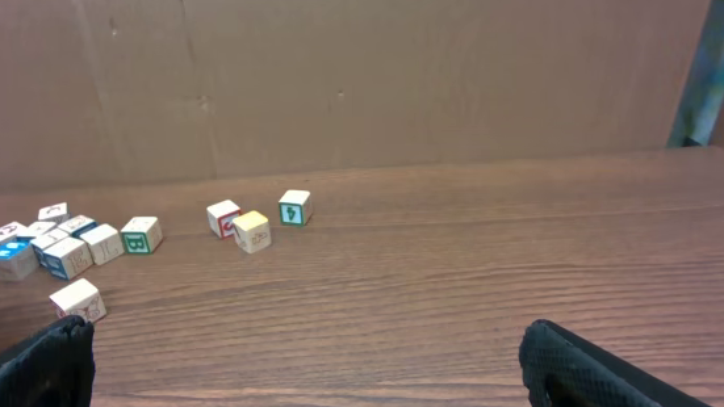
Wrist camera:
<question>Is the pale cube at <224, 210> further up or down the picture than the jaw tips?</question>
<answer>Up.</answer>
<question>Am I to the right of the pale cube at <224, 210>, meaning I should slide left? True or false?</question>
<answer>True.</answer>
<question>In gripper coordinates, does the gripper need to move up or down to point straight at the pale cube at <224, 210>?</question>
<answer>Down.</answer>
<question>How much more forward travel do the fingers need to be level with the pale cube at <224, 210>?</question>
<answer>0.349 m.</answer>
